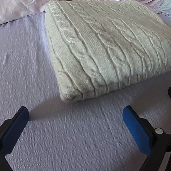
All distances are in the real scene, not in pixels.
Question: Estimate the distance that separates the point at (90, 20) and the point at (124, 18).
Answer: 4.6cm

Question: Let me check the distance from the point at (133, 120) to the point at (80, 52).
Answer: 7.6cm

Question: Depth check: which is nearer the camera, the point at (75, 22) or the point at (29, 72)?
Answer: the point at (75, 22)

